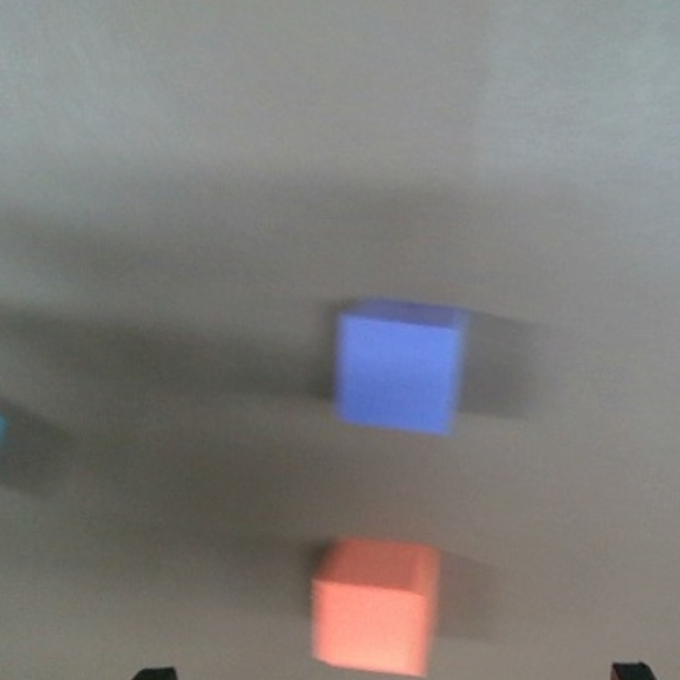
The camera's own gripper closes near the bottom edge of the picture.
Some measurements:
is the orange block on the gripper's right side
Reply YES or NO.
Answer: NO
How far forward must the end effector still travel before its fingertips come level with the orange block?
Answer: The remaining forward travel before the fingers are even with the orange block is 28.1 cm.
